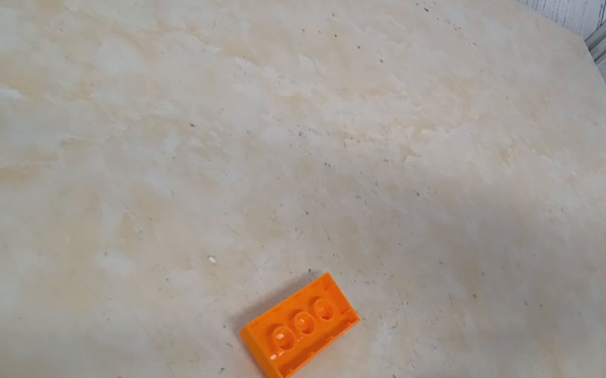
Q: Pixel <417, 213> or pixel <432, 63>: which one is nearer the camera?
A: pixel <417, 213>
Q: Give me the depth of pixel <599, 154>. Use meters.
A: 0.631
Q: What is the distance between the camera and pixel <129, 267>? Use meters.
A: 0.242
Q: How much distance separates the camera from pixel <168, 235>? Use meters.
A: 0.262
